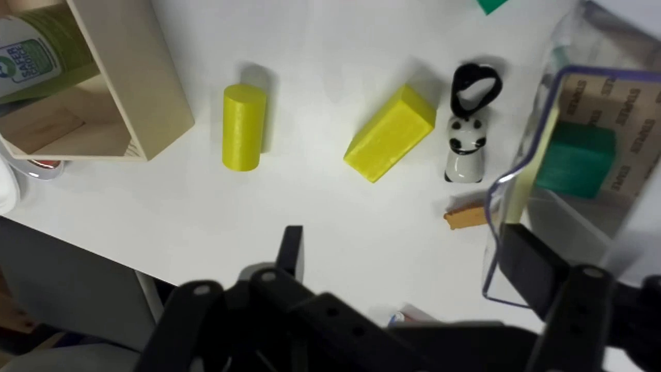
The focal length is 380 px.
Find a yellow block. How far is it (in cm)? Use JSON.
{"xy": [390, 134], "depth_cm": 24.9}
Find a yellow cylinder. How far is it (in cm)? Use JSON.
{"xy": [243, 127], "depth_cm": 27.9}
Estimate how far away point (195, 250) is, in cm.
43.0
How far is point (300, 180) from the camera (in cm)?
33.0
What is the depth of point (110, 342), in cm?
100.2
